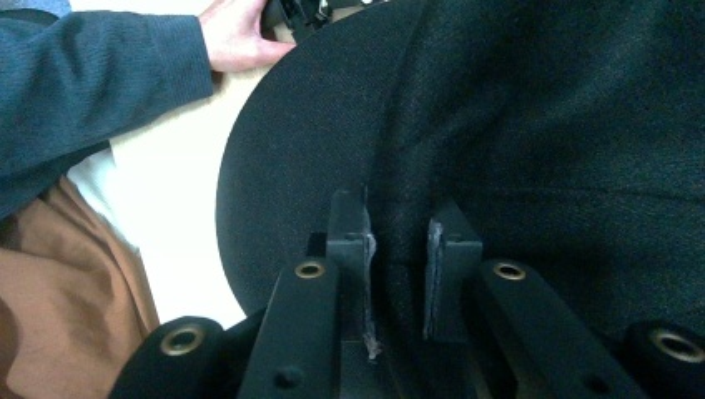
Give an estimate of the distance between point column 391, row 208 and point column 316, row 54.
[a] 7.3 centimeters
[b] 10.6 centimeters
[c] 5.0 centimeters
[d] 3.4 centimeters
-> a
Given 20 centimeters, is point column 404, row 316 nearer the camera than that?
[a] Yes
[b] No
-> a
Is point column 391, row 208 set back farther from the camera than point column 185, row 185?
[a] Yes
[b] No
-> b
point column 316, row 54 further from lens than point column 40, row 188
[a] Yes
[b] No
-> b
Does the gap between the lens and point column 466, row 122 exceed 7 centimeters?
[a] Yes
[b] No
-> a
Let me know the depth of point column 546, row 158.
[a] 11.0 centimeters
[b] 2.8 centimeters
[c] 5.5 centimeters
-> a
